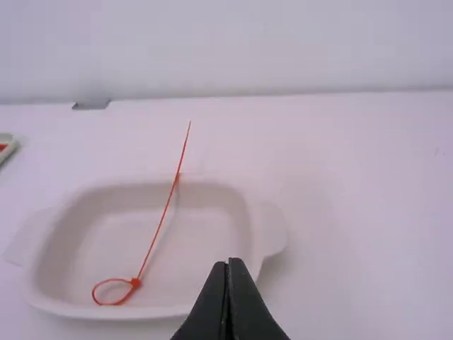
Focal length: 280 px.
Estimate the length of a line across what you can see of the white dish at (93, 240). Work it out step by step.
True span: about 22.2 cm
Edge pixels: (25, 266), (284, 231)
Apparent span = sqrt((284 - 25)^2 + (266 - 231)^2) = 261 px
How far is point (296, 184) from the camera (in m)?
0.35
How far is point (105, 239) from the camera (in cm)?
28.7
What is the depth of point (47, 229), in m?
0.25
